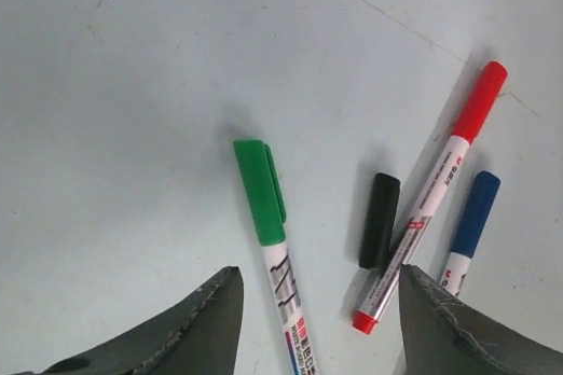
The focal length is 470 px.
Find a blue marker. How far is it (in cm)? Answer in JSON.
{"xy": [484, 188], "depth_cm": 22.4}
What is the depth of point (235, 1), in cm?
18.0
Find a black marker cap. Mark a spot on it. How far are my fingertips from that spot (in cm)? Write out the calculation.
Where the fingertips would meet: at (319, 280), depth ≈ 14.9 cm
Black marker cap: at (386, 185), depth ≈ 20.2 cm
Ahead = object depth − fingertip depth = 20.2 − 14.9 = 5.3 cm
Right of the fingertips ≈ 2.8 cm
Down from the fingertips ≈ -3.4 cm
Straight-line distance = √(ahead² + right² + down²) = √(5.3² + 2.8² + (-3.4)²) = 6.9 cm
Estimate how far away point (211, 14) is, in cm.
17.7
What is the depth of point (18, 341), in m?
0.16
